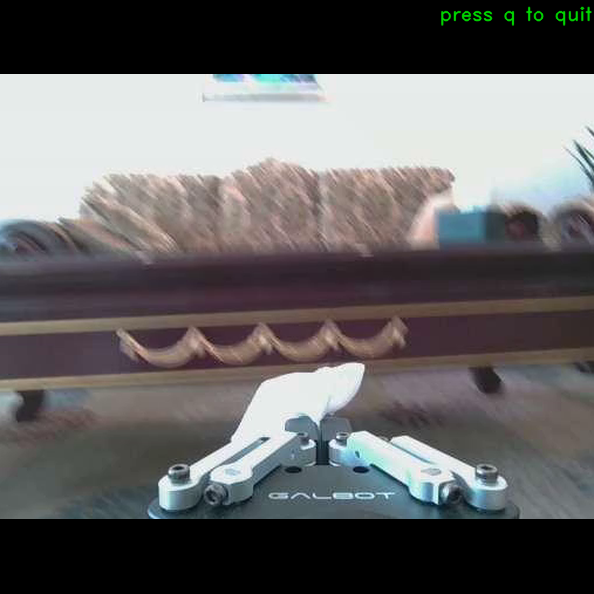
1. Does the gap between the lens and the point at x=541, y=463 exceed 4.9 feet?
no
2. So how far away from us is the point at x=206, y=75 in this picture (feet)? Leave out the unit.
8.7
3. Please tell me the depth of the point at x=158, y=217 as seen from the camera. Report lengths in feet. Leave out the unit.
7.8
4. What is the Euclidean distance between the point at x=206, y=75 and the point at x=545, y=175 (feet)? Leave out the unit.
7.0
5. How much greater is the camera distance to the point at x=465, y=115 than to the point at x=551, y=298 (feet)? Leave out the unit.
6.7
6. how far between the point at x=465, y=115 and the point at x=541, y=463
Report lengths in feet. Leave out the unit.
7.7
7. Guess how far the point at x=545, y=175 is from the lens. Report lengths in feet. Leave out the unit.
9.4
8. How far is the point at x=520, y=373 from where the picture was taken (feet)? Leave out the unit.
5.8
